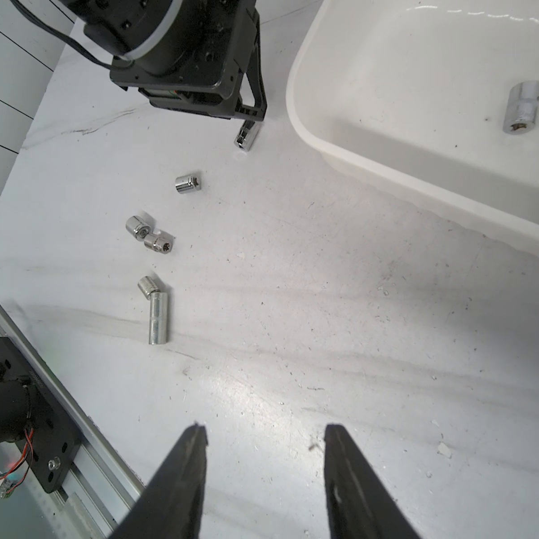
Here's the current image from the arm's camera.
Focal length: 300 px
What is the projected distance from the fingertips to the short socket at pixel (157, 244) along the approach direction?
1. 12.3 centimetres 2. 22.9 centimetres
2. 22.9 centimetres
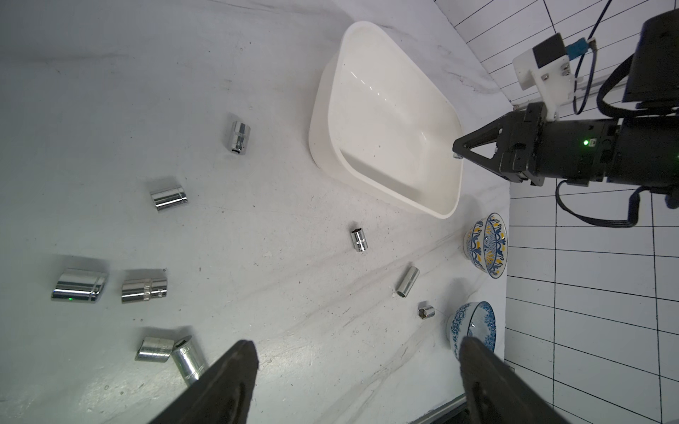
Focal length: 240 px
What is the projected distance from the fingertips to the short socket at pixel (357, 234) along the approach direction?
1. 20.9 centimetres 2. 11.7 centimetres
1. 20.9 centimetres
